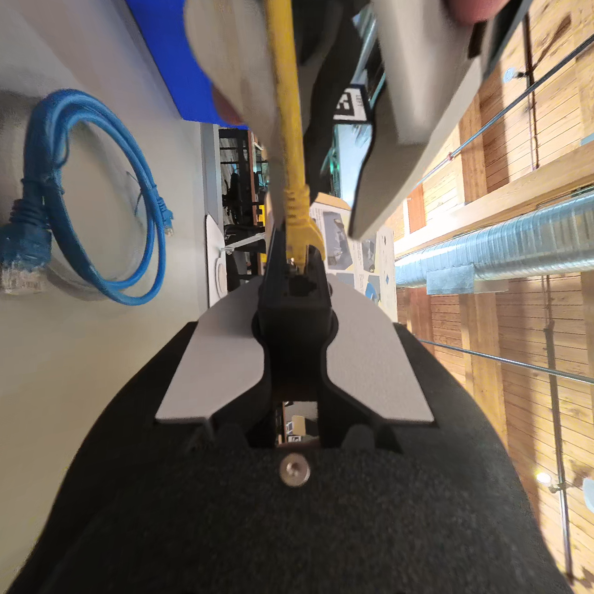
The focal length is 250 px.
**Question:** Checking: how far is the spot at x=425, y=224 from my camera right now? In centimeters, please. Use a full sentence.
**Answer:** Relative to the camera, the spot at x=425, y=224 sits at a depth of 427.5 cm.

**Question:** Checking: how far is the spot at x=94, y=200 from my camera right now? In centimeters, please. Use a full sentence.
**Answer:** Relative to the camera, the spot at x=94, y=200 sits at a depth of 16.6 cm.

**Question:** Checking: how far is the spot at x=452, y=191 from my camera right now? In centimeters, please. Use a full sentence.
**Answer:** Relative to the camera, the spot at x=452, y=191 sits at a depth of 361.7 cm.

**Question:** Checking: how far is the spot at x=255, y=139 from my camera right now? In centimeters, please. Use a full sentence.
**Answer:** Relative to the camera, the spot at x=255, y=139 sits at a depth of 246.0 cm.

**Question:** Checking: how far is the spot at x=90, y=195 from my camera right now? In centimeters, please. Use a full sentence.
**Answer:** Relative to the camera, the spot at x=90, y=195 sits at a depth of 16.2 cm.

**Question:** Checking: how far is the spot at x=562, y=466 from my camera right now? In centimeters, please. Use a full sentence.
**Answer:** Relative to the camera, the spot at x=562, y=466 sits at a depth of 235.7 cm.

